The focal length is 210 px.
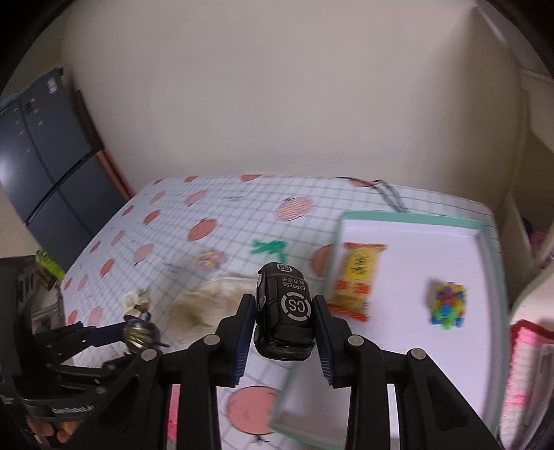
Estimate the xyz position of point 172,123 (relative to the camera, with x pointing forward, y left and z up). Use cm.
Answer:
(64.1, 41.4, 46.4)

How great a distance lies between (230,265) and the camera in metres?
0.338

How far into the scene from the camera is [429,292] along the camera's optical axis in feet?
0.673

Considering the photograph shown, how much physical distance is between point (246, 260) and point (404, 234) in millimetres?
245

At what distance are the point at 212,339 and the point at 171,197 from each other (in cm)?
68.7

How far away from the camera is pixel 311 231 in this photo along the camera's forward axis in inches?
13.37

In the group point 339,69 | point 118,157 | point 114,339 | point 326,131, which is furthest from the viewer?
point 118,157

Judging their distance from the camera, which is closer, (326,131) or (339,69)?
(339,69)

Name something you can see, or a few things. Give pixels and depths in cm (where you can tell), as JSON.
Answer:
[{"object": "black toy car", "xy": [284, 311], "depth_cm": 10.5}, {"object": "yellow snack packet", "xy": [356, 277], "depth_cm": 22.8}, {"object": "green-rimmed white tray", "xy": [481, 236]}, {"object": "colourful block toy", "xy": [446, 305], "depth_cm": 16.0}, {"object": "dark cabinet", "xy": [45, 166]}]

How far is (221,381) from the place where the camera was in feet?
0.215

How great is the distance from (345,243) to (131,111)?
1.137 metres

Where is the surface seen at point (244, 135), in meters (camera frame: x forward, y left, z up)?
(0.547, 0.104, 0.312)

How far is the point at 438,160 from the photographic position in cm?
32.7

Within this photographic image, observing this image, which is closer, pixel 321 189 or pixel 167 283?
pixel 167 283

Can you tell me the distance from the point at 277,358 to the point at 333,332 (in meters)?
0.039

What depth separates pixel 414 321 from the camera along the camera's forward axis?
191 mm

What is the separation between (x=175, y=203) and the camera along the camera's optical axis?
586 mm

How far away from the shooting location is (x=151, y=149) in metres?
0.847
